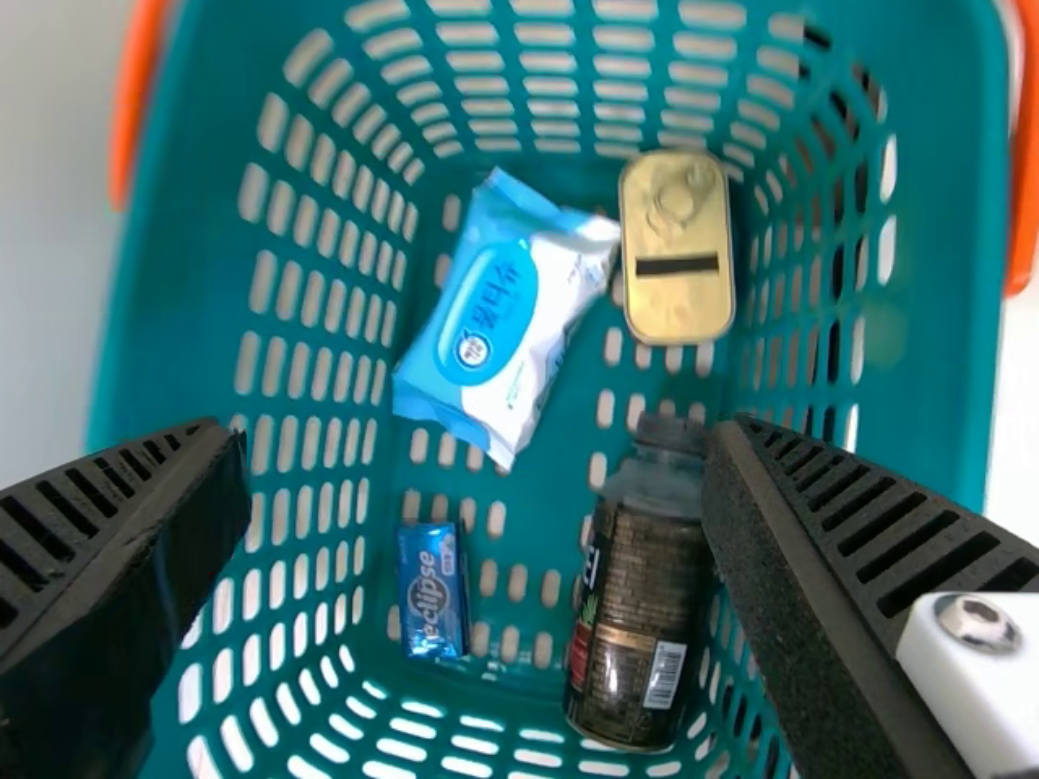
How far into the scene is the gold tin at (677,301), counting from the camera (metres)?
0.33 metres

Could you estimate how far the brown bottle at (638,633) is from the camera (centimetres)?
30 centimetres

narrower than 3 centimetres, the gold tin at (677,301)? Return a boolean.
false

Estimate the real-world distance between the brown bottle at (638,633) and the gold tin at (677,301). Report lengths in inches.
7 inches

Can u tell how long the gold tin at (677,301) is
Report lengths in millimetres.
103 millimetres

